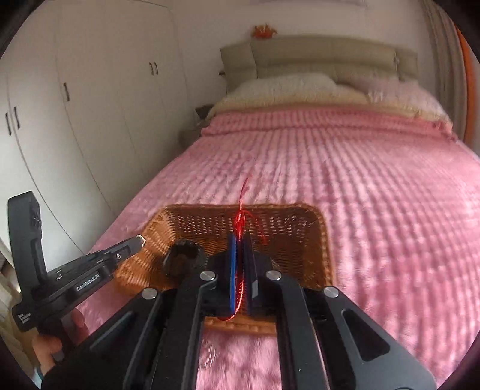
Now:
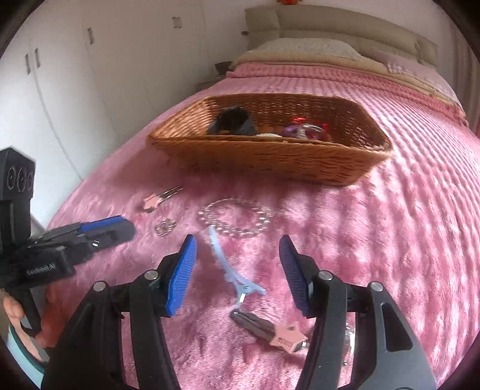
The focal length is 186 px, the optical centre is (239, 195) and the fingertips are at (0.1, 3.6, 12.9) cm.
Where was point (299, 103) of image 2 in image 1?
[257, 217]
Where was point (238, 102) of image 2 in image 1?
[195, 215]
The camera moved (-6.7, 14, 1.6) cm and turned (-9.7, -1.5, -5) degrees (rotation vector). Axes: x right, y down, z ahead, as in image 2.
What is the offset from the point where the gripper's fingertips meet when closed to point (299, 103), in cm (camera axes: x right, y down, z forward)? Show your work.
In image 1: (257, 217)
Lens distortion: too large to triangulate
Depth by eye ≈ 26.8 cm
Right of the camera ≈ 10.0 cm
Down from the camera ≈ -15.2 cm
From the fingertips = (right, down, depth) − fingertips = (10.0, -15.2, 26.8) − (0.1, 3.6, 12.9) = (9.9, -18.8, 13.9) cm
Between the fingers? no
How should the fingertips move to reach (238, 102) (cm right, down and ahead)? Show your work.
In image 1: (195, 215)
Lens distortion: too large to triangulate
Depth by eye ≈ 30.1 cm
Right of the camera ≈ -0.2 cm
Down from the camera ≈ -16.4 cm
From the fingertips = (right, down, depth) − fingertips = (-0.2, -16.4, 30.1) − (0.1, 3.6, 12.9) = (-0.3, -20.0, 17.2) cm
Between the fingers? no
